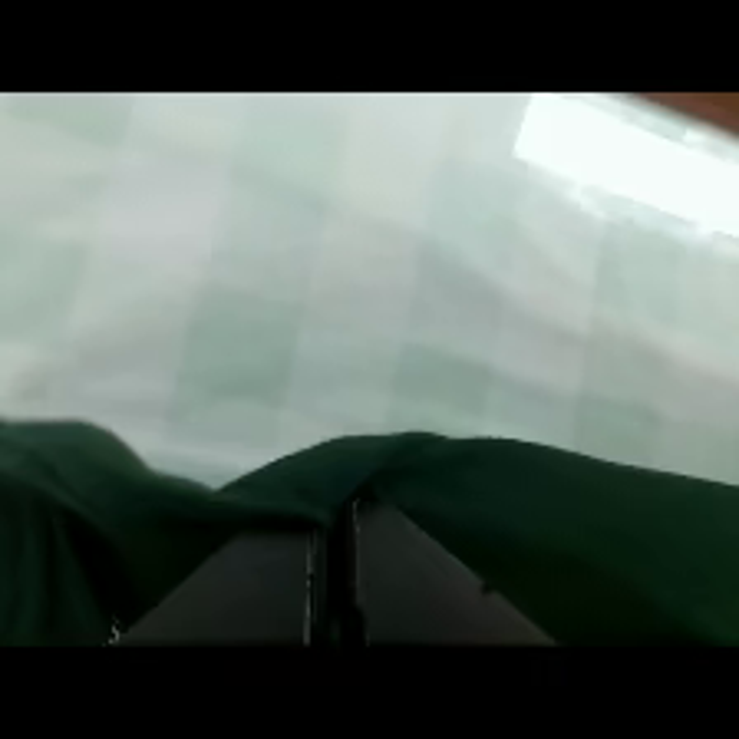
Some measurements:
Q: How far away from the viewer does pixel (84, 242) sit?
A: Pixel (84, 242) sits about 27.3 cm away.
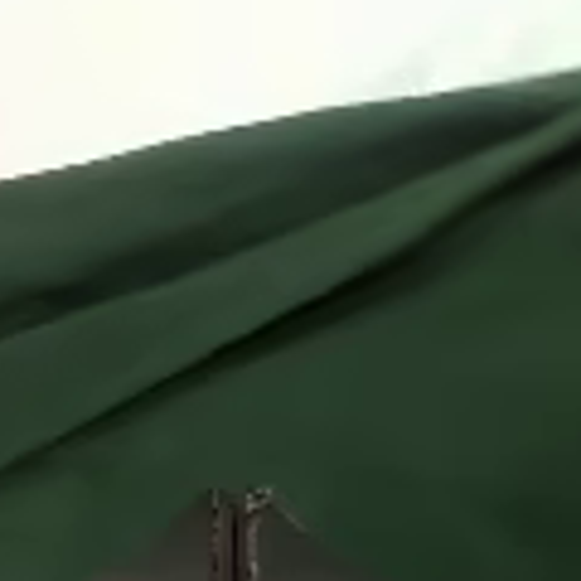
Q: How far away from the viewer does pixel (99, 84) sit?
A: Pixel (99, 84) sits about 32.5 cm away.
